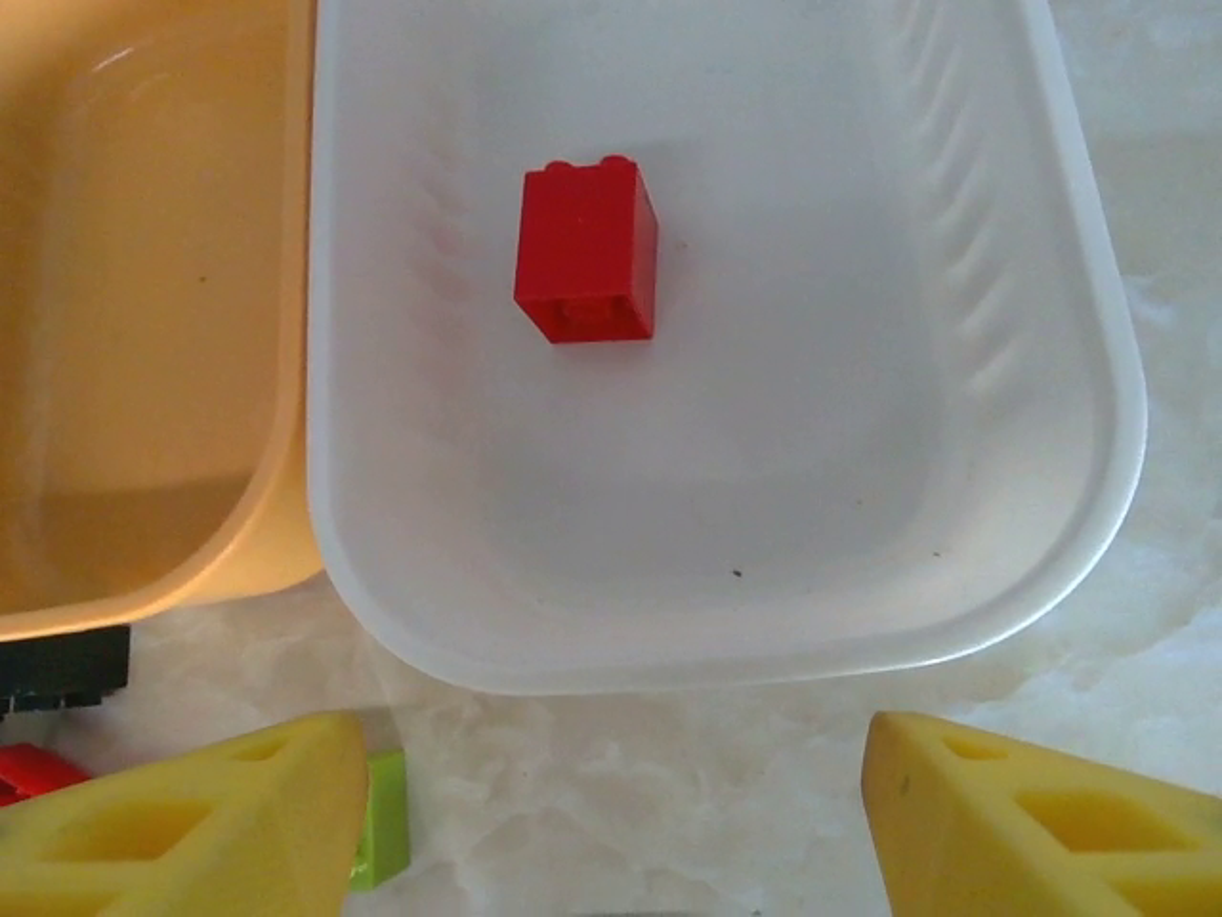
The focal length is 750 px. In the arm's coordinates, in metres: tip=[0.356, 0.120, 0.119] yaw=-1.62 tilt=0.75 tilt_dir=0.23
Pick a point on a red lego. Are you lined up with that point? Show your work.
Red lego: at (587, 243)
Going straight down, the gripper lands at: (717, 708)
Error right in the image: about -0.025 m
Error up in the image: about 0.117 m
Image right, in the arm's axes = (cos(yaw), sin(yaw)) = (cos(-1.62), sin(-1.62)) = (-0.049, -0.999)
Image up, in the arm's axes = (-sin(yaw), cos(yaw)) = (0.999, -0.049)
Move = error right * image right + error up * image up = -0.025 * (-0.049, -0.999) + 0.117 * (0.999, -0.049) = (0.118, 0.019) m
Goal = tip + move = (0.356, 0.120) + (0.118, 0.019) = (0.474, 0.139) m
Distance to move = sqrt(0.118^2 + 0.019^2) = 0.120 m
Lined up (within 0.02 m)? 0.120 >= 0.02, so no
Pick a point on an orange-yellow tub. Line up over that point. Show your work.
Orange-yellow tub: at (155, 115)
Going straight down, the gripper lands at: (717, 708)
Error right in the image: about -0.203 m
Error up in the image: about 0.212 m
Image right, in the arm's axes = (cos(yaw), sin(yaw)) = (cos(-1.62), sin(-1.62)) = (-0.049, -0.999)
Image up, in the arm's axes = (-sin(yaw), cos(yaw)) = (0.999, -0.049)
Move = error right * image right + error up * image up = -0.203 * (-0.049, -0.999) + 0.212 * (0.999, -0.049) = (0.222, 0.192) m
Goal = tip + move = (0.356, 0.120) + (0.222, 0.192) = (0.578, 0.312) m
Distance to move = sqrt(0.222^2 + 0.192^2) = 0.294 m
Lined up already (within 0.02 m)? 0.294 >= 0.02, so no
